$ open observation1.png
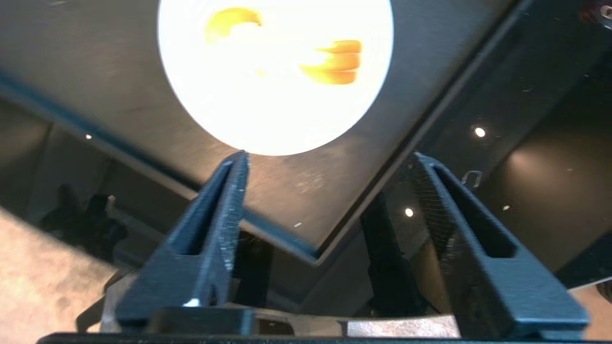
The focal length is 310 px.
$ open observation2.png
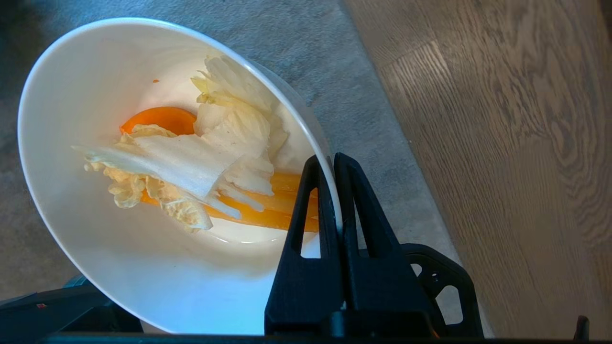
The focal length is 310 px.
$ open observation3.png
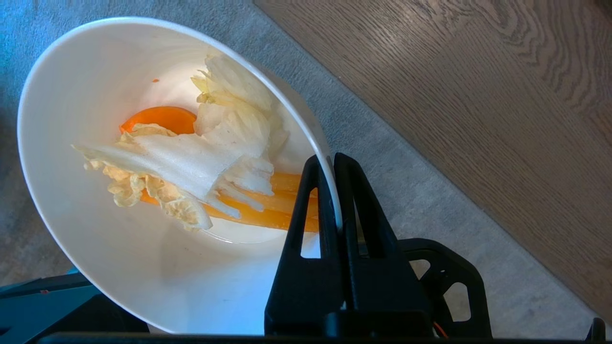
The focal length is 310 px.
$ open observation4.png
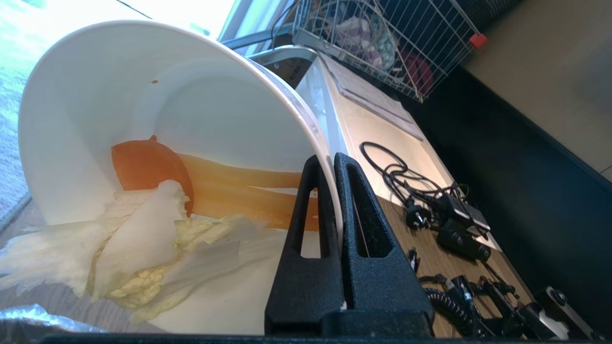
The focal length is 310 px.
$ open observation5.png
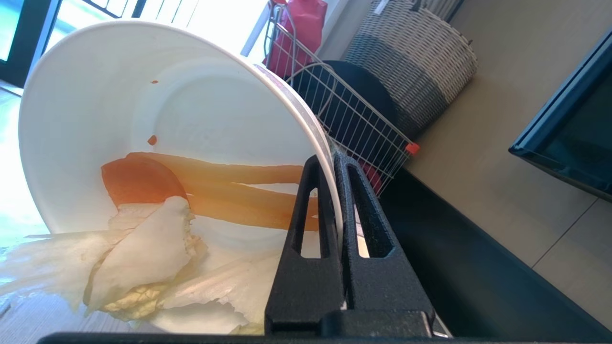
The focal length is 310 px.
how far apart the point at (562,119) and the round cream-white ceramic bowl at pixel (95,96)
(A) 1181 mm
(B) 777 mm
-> B
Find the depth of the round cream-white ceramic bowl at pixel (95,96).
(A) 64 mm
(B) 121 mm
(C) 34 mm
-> B
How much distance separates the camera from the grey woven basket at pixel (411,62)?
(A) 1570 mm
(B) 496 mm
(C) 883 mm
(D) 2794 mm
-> C
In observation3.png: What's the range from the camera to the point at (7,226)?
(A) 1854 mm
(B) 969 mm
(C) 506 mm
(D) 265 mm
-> B
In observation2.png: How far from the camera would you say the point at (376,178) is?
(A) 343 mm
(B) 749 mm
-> B
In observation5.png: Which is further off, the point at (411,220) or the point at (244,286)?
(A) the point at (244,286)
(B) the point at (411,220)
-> B
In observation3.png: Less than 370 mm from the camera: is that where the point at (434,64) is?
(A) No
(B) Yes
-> A
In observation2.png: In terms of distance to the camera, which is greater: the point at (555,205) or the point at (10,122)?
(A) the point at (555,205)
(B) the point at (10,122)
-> B
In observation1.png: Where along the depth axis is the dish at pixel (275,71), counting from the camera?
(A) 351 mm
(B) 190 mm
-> B
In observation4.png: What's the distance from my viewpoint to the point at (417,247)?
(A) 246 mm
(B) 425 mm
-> B
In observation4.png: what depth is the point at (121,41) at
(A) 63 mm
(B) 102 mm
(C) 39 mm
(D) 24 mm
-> B
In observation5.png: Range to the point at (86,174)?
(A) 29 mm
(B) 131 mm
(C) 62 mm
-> B
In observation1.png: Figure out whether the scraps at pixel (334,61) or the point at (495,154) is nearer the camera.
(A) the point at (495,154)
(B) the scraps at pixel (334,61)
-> B
